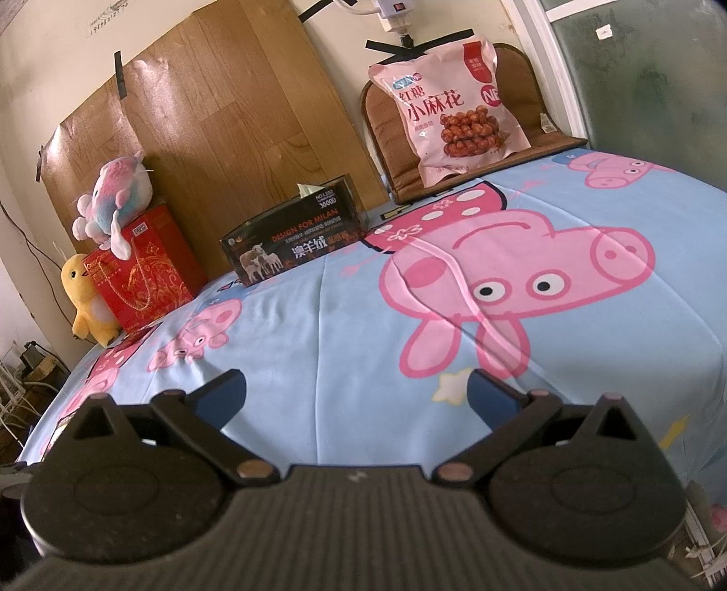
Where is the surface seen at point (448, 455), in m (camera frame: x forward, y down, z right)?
(0.144, 0.079, 0.045)

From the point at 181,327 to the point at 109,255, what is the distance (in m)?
0.26

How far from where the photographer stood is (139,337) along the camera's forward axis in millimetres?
521

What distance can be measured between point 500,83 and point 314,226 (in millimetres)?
465

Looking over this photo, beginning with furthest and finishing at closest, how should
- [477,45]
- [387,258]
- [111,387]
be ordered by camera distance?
[477,45] > [111,387] > [387,258]

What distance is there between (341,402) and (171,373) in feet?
0.77

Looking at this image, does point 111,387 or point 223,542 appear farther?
point 111,387

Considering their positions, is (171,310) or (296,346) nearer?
(296,346)

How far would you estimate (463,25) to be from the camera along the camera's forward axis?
483 mm

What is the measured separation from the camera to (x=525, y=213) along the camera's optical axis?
0.984 ft

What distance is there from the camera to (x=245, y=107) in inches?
21.06

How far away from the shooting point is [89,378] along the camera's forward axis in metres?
0.47

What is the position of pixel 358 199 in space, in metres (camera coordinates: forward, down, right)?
(0.497, -0.138, 0.006)

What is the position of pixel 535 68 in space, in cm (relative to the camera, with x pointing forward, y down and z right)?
(49.9, -44.9, 36.6)

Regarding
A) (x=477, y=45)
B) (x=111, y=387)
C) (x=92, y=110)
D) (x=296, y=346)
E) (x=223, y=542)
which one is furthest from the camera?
(x=92, y=110)

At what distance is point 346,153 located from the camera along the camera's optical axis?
0.59m

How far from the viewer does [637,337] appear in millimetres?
137

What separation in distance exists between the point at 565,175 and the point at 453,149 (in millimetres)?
205

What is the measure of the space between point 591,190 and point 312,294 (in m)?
0.32

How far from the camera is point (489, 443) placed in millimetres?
61

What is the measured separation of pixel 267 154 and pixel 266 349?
1.405ft

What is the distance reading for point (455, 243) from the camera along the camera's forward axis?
31.0cm

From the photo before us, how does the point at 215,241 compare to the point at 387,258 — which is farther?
the point at 215,241
